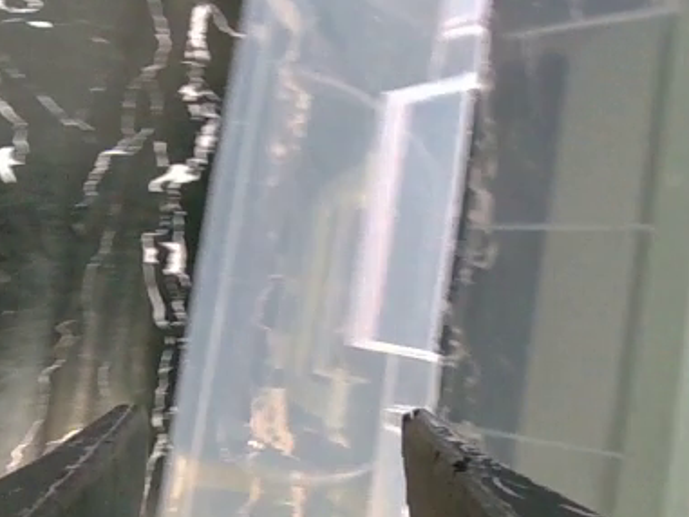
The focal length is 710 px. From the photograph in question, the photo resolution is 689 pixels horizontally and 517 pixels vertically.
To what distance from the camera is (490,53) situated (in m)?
0.450

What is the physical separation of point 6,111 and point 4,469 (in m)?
0.151

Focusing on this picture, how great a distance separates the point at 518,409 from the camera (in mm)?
444

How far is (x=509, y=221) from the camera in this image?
449 mm

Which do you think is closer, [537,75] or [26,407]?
[26,407]

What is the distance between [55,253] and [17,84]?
2.88 inches

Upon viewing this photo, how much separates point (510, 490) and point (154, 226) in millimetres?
257

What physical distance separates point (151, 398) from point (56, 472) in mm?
228

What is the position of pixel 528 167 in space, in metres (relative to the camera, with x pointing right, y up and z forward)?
(0.115, 0.056, 0.462)

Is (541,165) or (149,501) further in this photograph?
(541,165)

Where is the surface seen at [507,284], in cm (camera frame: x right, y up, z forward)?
(9.9, -1.7, 44.5)

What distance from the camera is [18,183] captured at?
0.292m

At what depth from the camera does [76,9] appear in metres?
0.312

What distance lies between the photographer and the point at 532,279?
0.458 m

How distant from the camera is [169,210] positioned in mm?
329

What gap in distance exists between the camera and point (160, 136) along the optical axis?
329 mm

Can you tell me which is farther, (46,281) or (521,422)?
(521,422)

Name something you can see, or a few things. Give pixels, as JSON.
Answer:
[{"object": "lid", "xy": [315, 217]}]
